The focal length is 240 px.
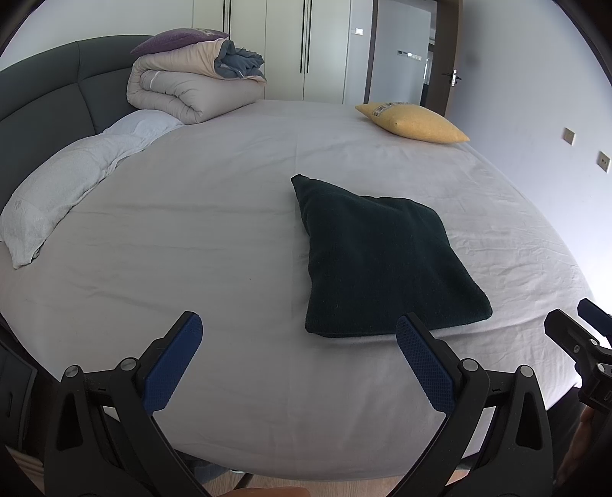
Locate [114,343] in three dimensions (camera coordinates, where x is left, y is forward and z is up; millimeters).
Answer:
(260, 239, -134)

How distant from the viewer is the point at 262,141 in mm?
784

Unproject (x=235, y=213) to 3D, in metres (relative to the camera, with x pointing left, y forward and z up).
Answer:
(0.127, 0.459, 0.072)

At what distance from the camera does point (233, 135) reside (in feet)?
2.786

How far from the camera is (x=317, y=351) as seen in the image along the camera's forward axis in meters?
0.261

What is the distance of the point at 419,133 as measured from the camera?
846 millimetres

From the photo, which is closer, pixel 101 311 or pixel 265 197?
pixel 101 311

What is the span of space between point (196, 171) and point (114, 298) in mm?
440

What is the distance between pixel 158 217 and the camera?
45.3 cm

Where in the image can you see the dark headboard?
(42, 99)

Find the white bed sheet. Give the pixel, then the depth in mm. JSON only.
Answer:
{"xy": [191, 245], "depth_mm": 390}

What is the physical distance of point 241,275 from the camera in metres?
0.345

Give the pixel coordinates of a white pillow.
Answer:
[57, 187]

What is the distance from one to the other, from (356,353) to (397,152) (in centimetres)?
74.7

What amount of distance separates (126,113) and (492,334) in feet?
6.211

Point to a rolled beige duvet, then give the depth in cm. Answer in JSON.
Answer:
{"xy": [191, 84], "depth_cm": 92.7}

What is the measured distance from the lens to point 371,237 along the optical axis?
31.8 cm

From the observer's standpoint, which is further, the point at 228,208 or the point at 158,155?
the point at 158,155

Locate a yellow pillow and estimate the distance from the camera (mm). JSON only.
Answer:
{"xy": [413, 122], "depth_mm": 822}

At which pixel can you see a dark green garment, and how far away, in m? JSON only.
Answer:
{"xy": [383, 260], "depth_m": 0.297}

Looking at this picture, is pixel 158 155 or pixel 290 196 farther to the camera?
pixel 158 155

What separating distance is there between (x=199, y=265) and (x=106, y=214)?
381 mm

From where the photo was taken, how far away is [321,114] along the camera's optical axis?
1.168 metres
